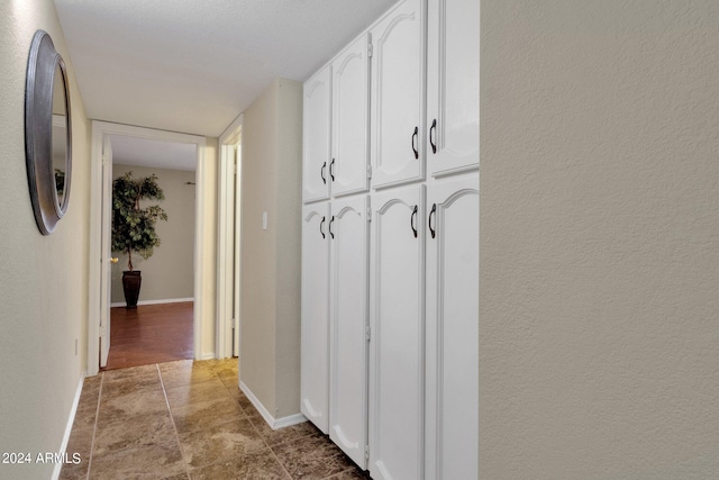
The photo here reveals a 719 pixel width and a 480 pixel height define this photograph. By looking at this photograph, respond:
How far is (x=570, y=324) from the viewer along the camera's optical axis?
76 cm

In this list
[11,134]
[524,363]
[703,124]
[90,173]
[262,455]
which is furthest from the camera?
[90,173]

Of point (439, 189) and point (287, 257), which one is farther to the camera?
point (287, 257)

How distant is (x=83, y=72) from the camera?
2.41m

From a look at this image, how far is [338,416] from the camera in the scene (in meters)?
2.08

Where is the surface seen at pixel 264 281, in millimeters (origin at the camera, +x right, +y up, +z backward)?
(-608, -266, -2568)

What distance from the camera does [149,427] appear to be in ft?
7.82

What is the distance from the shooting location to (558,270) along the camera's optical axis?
0.77 metres

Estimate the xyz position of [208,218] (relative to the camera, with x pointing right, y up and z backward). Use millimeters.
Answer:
(-1437, 203, -3812)

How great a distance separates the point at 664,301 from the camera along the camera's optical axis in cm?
63

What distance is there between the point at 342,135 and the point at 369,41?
1.49 feet

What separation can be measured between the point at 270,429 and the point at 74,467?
0.96 meters

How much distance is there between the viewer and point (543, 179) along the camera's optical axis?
0.80 meters

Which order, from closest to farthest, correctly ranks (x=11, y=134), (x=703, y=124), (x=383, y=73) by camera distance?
(x=703, y=124), (x=11, y=134), (x=383, y=73)

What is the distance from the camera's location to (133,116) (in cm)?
323

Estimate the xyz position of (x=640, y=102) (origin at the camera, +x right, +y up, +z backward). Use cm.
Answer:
(46, 23, -66)

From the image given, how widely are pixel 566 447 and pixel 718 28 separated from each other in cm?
74

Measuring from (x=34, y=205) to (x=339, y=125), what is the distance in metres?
1.32

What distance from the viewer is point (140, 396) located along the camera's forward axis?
286 cm

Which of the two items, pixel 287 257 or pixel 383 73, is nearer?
pixel 383 73

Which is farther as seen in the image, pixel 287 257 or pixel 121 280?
pixel 121 280

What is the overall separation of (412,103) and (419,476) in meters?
1.42

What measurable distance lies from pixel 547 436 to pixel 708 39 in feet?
2.39
